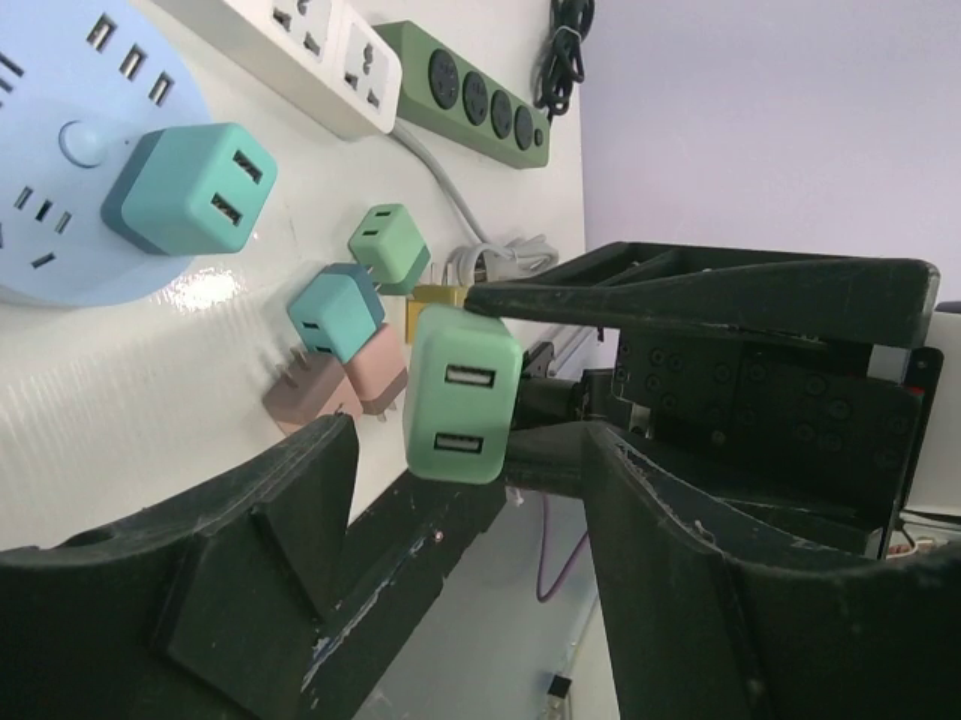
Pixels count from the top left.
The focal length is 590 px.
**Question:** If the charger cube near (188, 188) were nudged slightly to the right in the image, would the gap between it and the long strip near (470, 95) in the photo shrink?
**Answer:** Yes

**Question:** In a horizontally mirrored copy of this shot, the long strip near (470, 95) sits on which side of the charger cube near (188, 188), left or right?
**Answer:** Left

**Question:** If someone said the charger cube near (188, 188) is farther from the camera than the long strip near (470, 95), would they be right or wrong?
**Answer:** Wrong

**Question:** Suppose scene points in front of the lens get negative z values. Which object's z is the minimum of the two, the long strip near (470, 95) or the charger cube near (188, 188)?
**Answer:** The long strip

